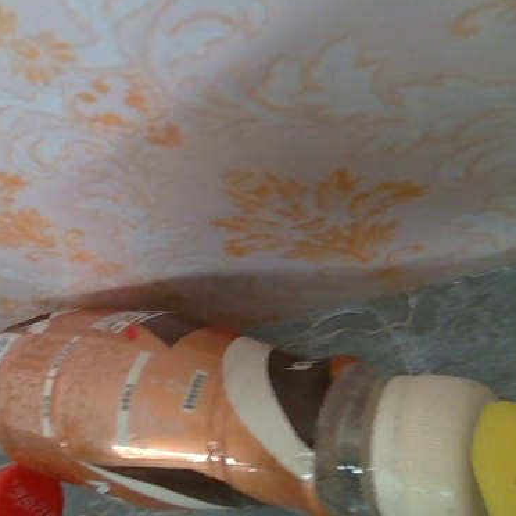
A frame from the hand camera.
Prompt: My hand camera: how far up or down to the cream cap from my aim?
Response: down: 15 mm

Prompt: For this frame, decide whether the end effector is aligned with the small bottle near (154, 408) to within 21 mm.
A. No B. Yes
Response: A

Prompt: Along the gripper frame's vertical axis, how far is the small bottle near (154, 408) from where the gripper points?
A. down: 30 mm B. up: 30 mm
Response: A

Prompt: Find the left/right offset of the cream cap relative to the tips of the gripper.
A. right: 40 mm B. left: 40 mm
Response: A

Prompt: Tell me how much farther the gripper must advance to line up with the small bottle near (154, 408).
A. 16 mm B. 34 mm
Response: B

